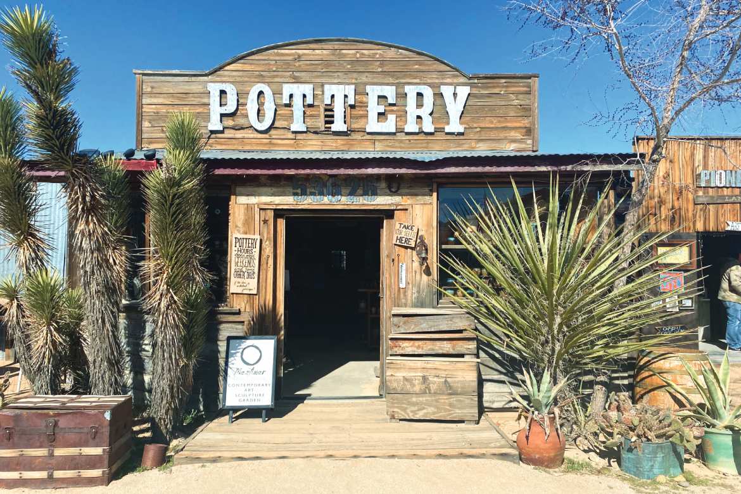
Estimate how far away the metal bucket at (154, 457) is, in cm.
423.8
